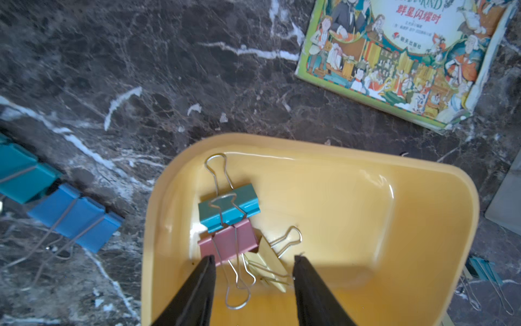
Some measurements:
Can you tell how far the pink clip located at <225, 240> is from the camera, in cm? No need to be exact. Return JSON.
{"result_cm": 16}
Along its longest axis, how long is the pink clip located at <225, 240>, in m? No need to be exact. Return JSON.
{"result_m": 0.05}
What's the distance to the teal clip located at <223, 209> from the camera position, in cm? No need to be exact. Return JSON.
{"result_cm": 15}
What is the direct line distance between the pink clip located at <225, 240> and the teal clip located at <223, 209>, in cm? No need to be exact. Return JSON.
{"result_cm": 3}
